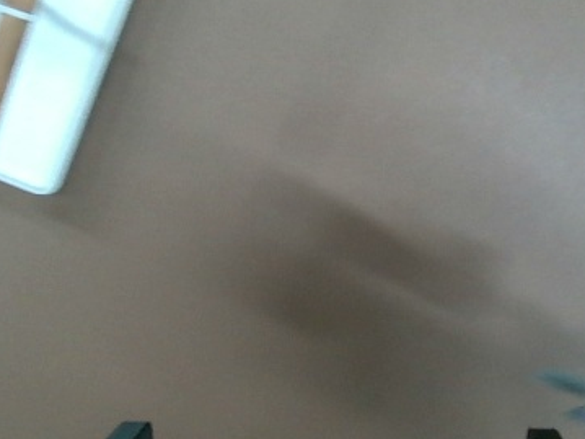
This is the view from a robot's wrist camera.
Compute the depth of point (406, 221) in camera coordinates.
~45.9 centimetres
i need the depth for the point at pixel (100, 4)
~40.5 centimetres
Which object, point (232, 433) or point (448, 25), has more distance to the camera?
point (232, 433)
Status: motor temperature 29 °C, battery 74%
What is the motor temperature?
29 °C
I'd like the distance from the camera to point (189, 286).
~47.0 centimetres
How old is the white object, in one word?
Unknown
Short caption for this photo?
Blurry tabletop with soft shadows
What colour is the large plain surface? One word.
Brown
